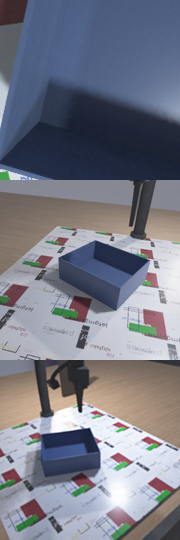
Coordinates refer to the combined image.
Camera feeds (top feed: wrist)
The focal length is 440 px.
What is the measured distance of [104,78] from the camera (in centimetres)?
34.3

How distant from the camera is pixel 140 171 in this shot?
1.046ft

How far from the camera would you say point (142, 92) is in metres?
0.340

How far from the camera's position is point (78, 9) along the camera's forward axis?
335 millimetres

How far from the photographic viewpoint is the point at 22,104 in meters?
0.298

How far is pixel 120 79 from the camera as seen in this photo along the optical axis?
13.43 inches

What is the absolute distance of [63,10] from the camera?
328mm
